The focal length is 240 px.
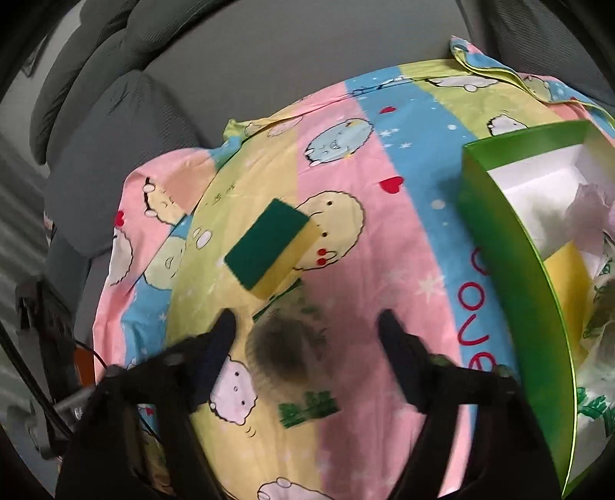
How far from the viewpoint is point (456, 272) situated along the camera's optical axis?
0.153m

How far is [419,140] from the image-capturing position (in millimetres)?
233

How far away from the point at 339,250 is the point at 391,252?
0.048m

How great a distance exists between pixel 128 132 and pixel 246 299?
0.395 meters

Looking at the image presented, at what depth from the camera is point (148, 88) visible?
30.0cm

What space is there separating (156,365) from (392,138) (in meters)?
0.302

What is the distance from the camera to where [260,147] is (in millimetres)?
398

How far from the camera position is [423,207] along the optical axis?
192 millimetres

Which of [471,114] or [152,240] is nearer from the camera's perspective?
[471,114]

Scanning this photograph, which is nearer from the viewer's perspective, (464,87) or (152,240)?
(464,87)

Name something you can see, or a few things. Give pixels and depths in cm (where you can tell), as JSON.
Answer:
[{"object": "green box", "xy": [511, 269], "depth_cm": 10.5}, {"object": "clear packet", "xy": [292, 354]}, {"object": "grey sofa", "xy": [133, 115], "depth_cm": 29.5}, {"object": "sponge", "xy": [271, 248], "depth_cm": 21.4}, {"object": "cartoon-print sheet", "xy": [384, 269], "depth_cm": 18.1}]

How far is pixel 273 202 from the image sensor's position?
0.800 feet

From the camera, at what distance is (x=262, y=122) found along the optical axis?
0.421 metres

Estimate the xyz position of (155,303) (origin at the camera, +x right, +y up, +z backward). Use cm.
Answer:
(-24.6, -8.4, -31.7)

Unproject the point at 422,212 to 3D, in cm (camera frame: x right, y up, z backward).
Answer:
(10.0, 3.3, -18.9)

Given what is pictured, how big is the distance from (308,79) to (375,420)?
541 mm

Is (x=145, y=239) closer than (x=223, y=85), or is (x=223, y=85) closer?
(x=145, y=239)

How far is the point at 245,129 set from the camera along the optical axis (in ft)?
1.468
